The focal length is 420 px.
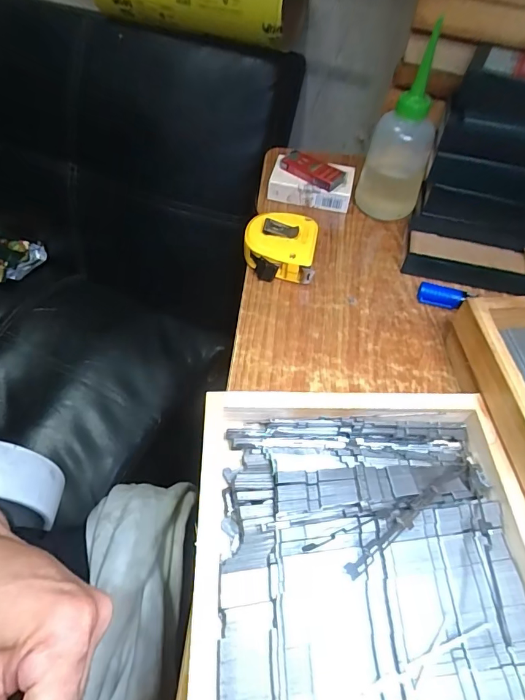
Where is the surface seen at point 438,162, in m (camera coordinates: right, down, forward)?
(0.161, -0.172, 0.389)

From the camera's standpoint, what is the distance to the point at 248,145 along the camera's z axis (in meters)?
0.689

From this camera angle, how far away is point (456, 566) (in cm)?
24.3

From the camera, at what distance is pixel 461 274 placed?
40.1 centimetres

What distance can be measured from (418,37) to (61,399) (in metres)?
0.683

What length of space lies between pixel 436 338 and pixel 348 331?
3.02 inches

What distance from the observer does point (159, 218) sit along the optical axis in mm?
771

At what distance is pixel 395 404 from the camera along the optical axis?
0.959ft

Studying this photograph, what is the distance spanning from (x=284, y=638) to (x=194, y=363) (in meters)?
0.575

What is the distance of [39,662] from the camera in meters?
0.186

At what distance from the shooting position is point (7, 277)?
85.2 centimetres

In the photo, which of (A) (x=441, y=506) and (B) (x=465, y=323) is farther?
(B) (x=465, y=323)

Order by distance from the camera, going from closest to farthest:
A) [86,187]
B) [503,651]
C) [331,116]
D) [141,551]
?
1. [503,651]
2. [141,551]
3. [331,116]
4. [86,187]

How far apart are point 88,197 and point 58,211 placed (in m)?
0.169

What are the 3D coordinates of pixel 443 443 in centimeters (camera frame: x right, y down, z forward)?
(12.9, 6.7, 30.3)

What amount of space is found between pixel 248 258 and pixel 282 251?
0.119 ft

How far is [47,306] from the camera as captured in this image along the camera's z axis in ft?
2.699

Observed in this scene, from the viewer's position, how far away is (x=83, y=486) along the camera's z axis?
645 millimetres

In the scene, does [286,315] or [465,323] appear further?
[286,315]

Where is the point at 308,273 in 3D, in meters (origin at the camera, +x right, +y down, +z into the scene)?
(0.042, -0.069, 0.384)

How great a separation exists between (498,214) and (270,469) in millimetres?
337

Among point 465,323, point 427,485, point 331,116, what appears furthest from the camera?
point 331,116

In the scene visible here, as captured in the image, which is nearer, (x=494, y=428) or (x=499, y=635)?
(x=499, y=635)
